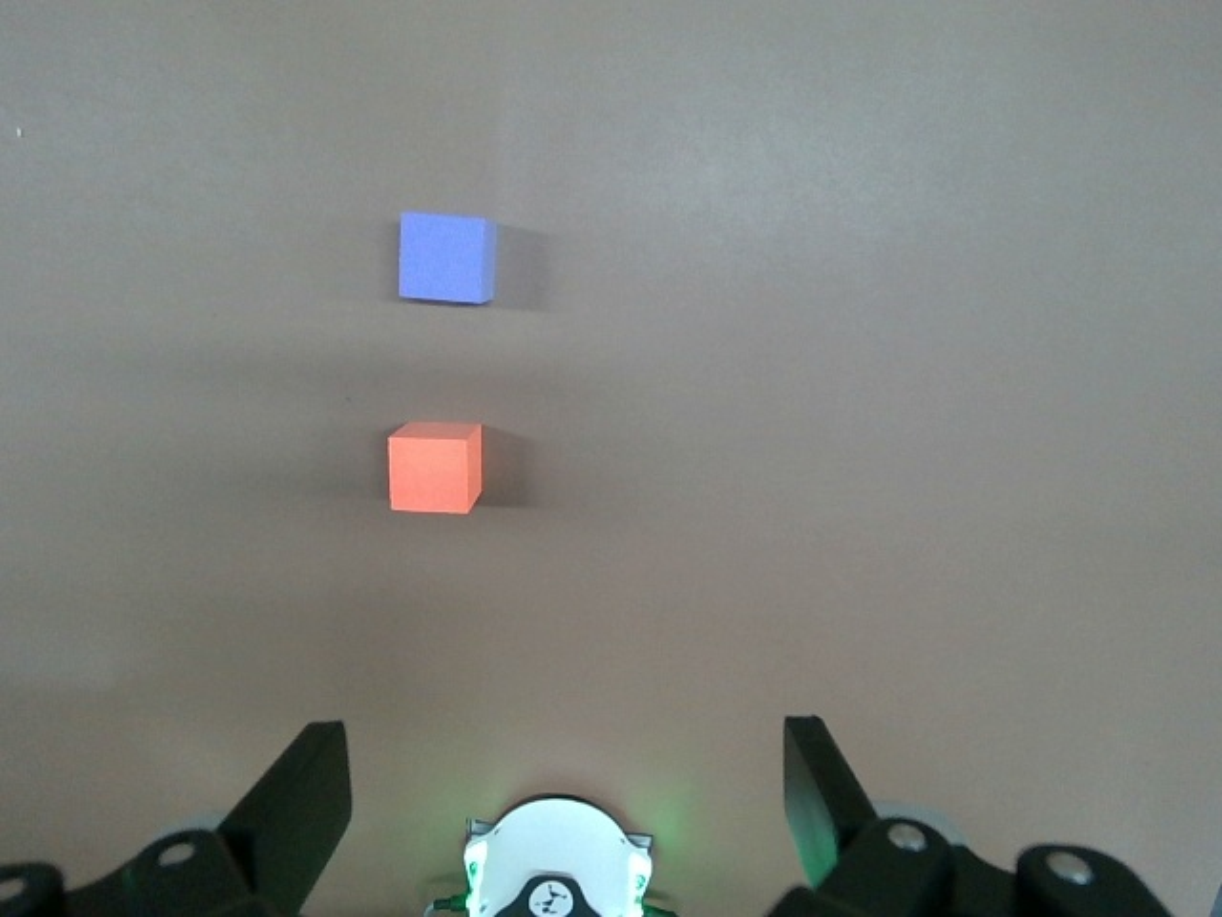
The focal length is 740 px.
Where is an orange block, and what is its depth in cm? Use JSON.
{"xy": [434, 457], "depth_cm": 57.2}
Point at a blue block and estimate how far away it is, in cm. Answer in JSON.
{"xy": [447, 253], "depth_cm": 52.8}
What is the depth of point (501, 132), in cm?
56.4
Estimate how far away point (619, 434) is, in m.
0.630
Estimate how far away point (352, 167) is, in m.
0.572
